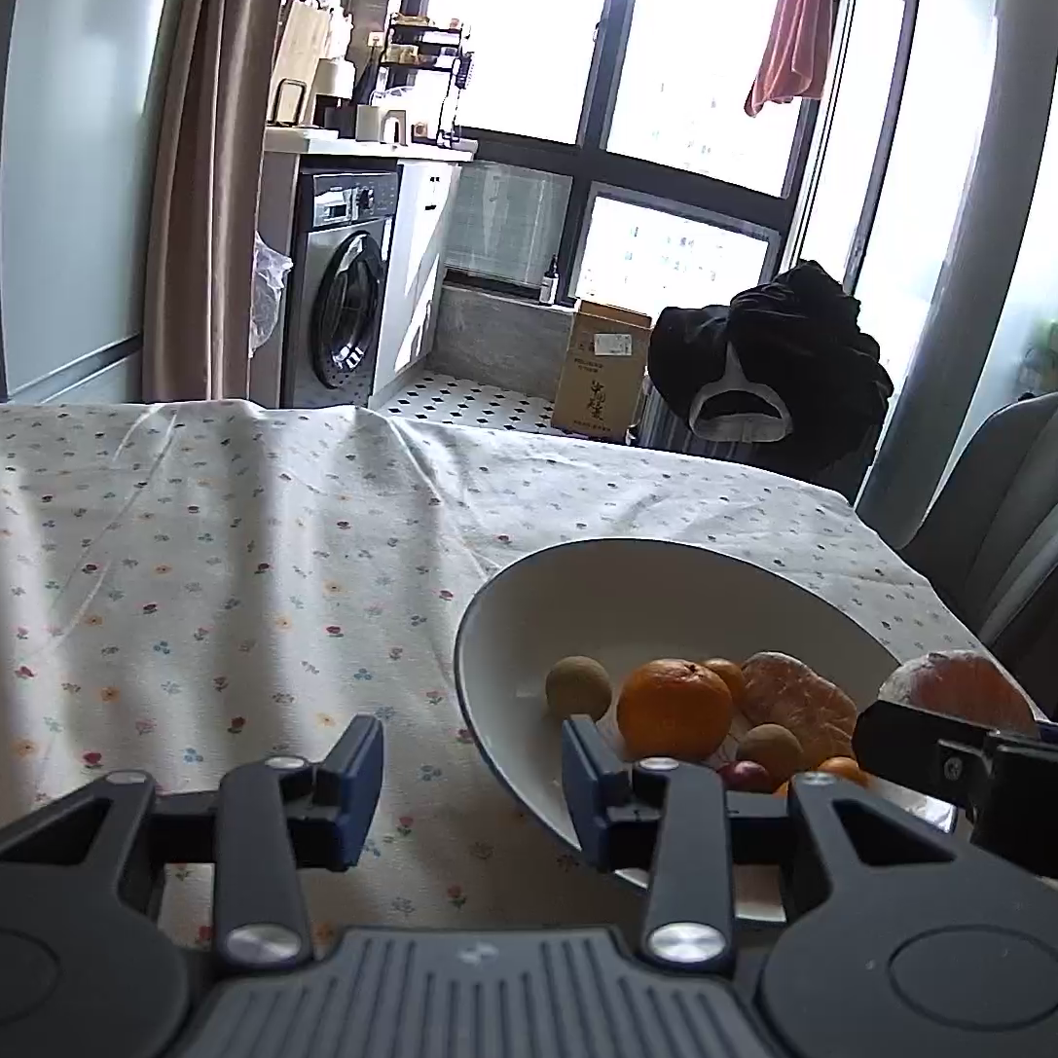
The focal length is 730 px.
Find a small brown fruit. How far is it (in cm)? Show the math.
Location: (578, 687)
Endpoints: (544, 688), (612, 688)
Size in the image = 612 − 544 = 68 px
Actual size ≈ 2.6 cm
Distance from the camera = focal length × actual size / size in the image = 730 × 2.6 / 68 = 27.9 cm
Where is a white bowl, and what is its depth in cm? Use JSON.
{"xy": [678, 572], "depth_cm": 33.5}
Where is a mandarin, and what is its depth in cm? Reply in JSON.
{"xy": [674, 707], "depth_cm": 24.9}
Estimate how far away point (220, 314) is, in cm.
117.7
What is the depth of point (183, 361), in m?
1.144
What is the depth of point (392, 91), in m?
2.382
